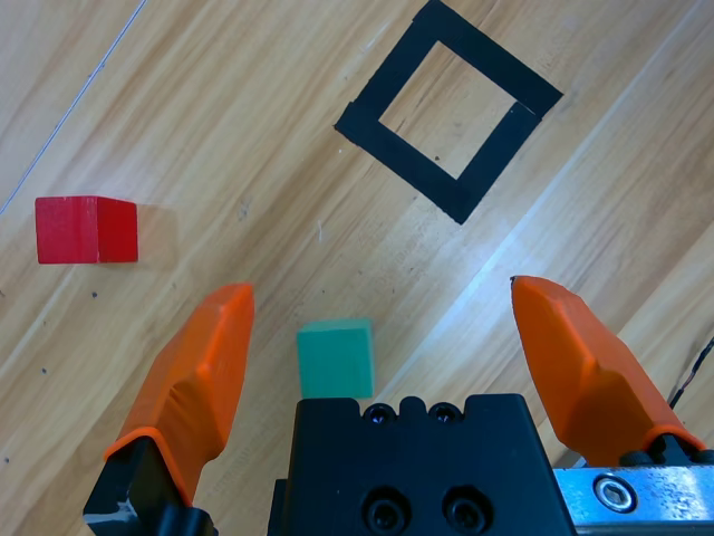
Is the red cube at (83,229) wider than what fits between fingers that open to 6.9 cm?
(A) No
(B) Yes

(A)

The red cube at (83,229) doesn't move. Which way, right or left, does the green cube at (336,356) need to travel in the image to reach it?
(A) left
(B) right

(A)

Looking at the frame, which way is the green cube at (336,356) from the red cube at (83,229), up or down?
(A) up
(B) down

(B)

